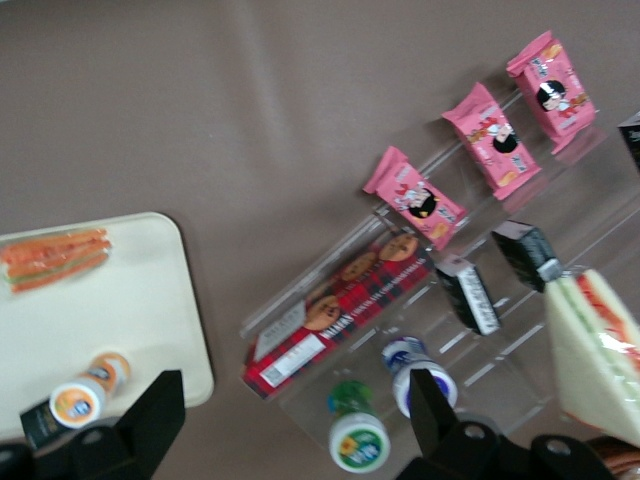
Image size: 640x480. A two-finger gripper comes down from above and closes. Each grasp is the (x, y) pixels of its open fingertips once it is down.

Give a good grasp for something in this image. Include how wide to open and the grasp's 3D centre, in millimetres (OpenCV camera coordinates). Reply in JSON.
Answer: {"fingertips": [[440, 304], [486, 281]], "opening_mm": 53, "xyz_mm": [147, 55, 405]}

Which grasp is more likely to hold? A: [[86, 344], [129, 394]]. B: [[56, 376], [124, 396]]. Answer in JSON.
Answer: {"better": "B", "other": "slips"}

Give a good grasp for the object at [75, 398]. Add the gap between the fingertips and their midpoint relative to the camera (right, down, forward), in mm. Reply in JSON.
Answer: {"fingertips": [[63, 370], [114, 412]], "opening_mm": 78, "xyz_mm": [-284, 183, 461]}

